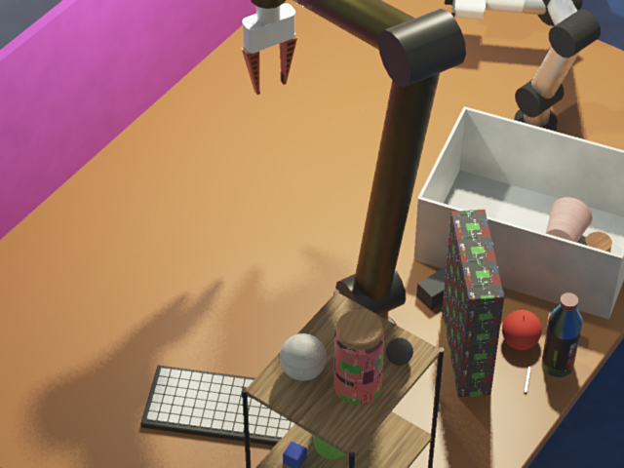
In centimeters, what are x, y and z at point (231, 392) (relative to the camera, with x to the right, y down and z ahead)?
(-14.1, 27.7, 283.8)

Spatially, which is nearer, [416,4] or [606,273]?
[606,273]

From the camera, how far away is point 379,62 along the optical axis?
135.35 inches

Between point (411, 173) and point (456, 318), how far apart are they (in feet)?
1.340

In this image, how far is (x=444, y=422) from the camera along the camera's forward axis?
281.2cm

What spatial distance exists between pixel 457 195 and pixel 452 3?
43.3 cm

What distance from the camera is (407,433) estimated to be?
8.281ft

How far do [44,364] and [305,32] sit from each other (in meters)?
1.014

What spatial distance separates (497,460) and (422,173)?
691 millimetres

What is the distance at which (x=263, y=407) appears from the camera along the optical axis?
2.814 m

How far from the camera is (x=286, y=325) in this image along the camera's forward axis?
2.958m

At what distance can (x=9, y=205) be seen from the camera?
307.2cm

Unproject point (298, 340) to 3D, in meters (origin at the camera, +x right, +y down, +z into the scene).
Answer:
(-0.019, 0.151, 2.289)

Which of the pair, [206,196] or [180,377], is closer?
[180,377]

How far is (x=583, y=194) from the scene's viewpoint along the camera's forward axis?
3134mm

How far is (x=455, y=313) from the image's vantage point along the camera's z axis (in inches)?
110.59

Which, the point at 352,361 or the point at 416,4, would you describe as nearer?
the point at 352,361
